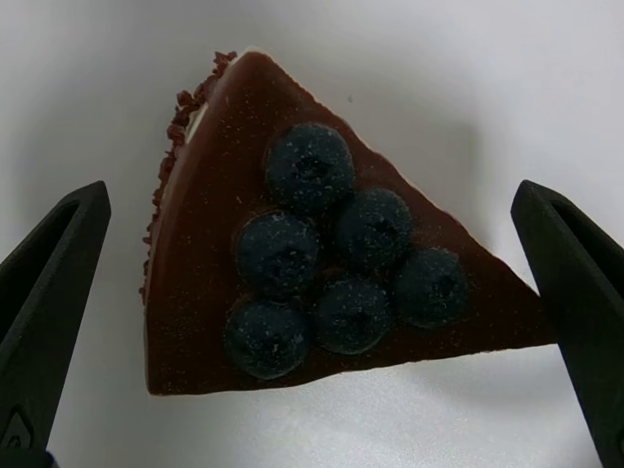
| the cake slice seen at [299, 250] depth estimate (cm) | 9.5 |
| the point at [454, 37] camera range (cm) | 15.5 |
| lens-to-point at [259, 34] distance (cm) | 14.4 |
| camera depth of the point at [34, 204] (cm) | 13.9 |
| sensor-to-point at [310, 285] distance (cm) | 10.1 |
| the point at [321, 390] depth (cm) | 16.2 |
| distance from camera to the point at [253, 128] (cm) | 9.9 |
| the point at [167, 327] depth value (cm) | 9.9 |
